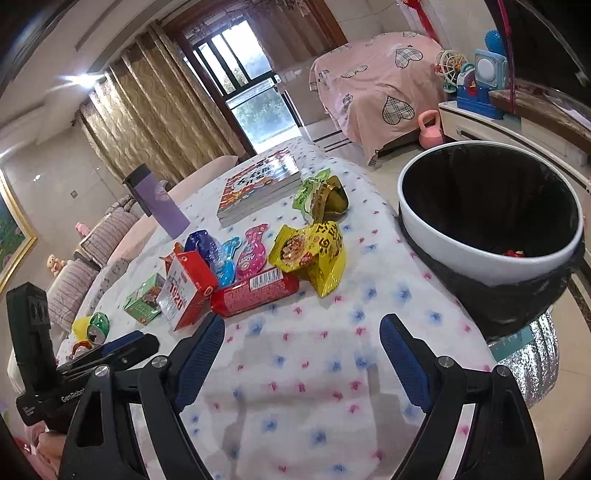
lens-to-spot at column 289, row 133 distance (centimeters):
316.3
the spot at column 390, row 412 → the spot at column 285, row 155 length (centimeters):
45.1
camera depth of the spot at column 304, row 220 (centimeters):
29.2
